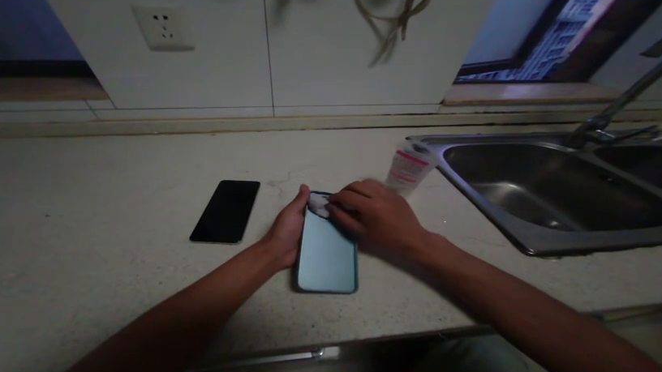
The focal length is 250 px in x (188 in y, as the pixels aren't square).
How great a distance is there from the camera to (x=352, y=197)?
0.312 m

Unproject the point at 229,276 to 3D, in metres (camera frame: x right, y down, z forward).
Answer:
(-0.107, 0.126, 0.262)

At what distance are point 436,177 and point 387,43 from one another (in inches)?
15.23

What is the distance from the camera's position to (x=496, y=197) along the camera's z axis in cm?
78.6

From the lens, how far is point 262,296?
0.981 feet

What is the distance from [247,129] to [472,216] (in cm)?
56.1

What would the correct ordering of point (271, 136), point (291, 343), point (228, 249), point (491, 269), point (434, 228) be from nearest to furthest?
point (291, 343) → point (491, 269) → point (228, 249) → point (434, 228) → point (271, 136)

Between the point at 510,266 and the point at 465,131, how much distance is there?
0.525 metres

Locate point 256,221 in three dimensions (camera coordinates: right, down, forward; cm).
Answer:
(-11.7, 7.2, 38.7)

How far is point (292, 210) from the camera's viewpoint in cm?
31.6

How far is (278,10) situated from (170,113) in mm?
379

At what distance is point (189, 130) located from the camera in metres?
0.614

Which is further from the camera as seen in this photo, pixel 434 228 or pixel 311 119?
pixel 311 119

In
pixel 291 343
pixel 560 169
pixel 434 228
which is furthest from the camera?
pixel 560 169

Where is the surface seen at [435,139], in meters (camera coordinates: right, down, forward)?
(0.264, -0.159, 0.673)

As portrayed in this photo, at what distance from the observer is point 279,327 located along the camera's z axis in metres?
0.273

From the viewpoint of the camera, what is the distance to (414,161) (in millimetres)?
382

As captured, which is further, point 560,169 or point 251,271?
point 560,169

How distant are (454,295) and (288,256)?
19.5 centimetres

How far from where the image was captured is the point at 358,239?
34.0 centimetres

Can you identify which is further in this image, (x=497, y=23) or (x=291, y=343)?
(x=497, y=23)

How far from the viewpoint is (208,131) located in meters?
0.627

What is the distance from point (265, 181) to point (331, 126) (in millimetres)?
315
